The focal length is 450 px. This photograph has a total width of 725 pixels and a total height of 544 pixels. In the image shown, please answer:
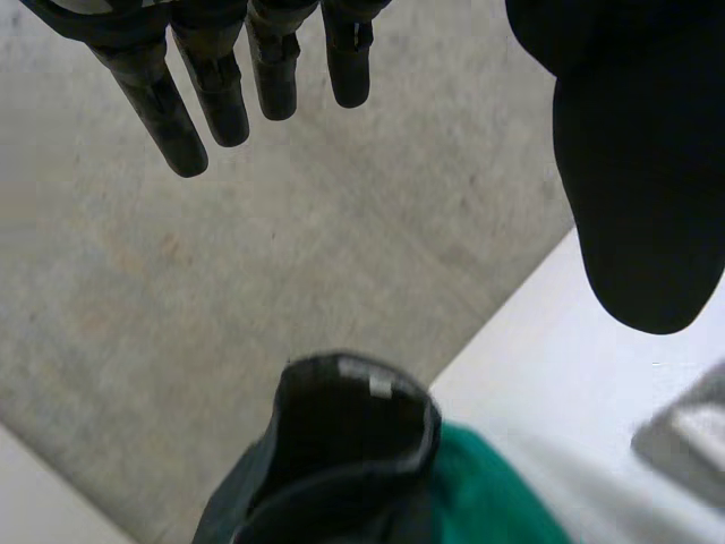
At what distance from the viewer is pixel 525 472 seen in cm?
34.5

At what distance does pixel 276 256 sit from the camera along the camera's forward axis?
640 mm

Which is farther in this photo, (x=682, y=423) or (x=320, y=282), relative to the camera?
(x=320, y=282)

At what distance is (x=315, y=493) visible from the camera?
0.288 meters

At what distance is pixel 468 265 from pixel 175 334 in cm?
43.7

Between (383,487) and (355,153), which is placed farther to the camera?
(355,153)

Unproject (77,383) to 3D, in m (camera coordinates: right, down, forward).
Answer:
(-0.392, 0.148, 0.604)

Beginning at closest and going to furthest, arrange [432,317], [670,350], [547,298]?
[670,350] < [547,298] < [432,317]

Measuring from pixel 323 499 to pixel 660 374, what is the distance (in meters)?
0.251

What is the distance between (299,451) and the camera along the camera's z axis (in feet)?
1.163

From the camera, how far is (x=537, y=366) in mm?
454

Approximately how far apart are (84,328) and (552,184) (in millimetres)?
718

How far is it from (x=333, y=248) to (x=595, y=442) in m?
0.426

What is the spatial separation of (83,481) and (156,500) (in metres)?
0.102

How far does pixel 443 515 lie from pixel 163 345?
1.492 feet

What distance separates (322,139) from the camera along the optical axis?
652 millimetres

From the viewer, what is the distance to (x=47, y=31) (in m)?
0.605

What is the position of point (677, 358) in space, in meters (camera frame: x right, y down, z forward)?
(0.223, 0.059, 0.312)

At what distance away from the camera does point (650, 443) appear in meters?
0.278

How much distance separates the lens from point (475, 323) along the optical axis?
67.4cm

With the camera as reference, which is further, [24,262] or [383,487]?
[24,262]

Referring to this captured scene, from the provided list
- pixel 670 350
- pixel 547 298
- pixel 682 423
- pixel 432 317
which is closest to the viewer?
pixel 682 423

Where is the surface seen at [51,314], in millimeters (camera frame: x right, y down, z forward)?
(-426, 53, 602)
